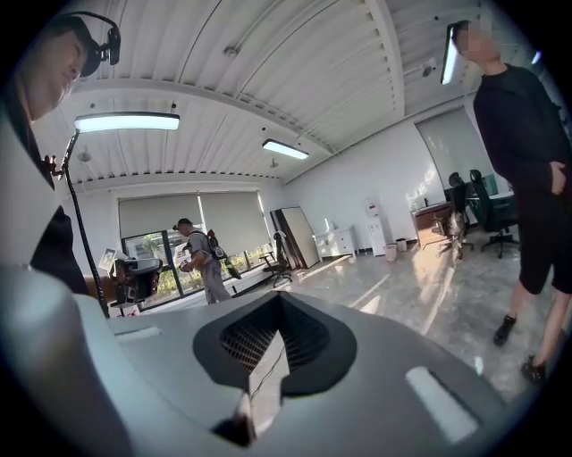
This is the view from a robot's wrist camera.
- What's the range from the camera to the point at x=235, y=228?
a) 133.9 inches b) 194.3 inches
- a) 133.9 inches
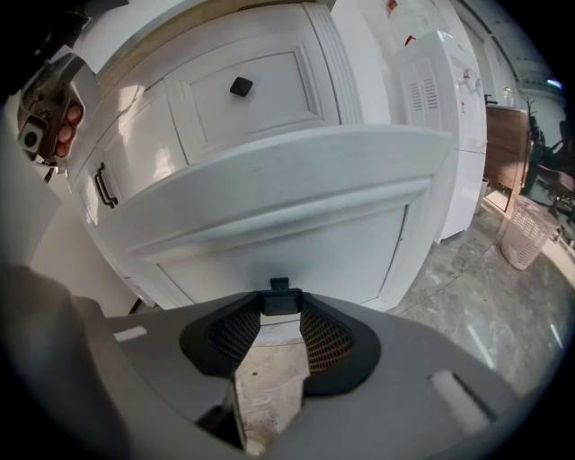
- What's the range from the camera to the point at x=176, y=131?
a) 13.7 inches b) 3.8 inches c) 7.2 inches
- c) 7.2 inches
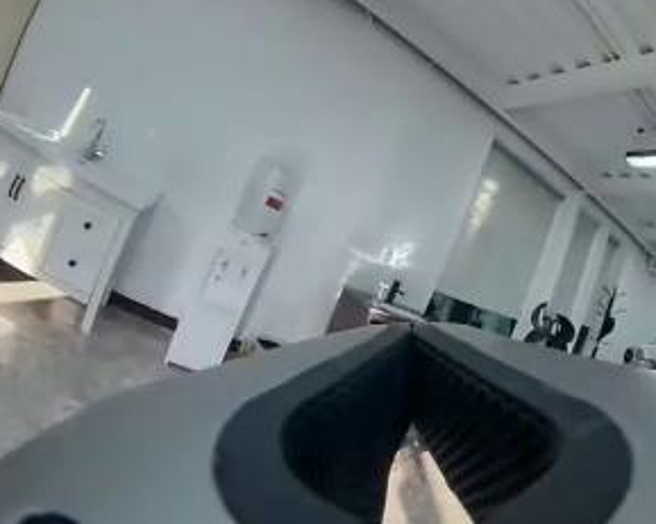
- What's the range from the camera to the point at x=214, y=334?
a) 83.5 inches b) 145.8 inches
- a) 83.5 inches
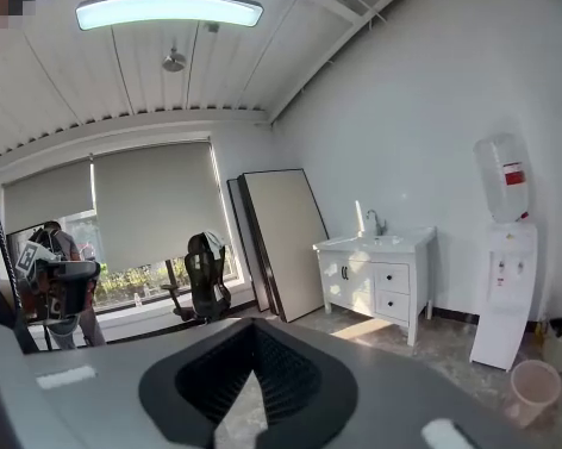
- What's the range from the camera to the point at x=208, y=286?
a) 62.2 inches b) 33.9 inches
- a) 62.2 inches
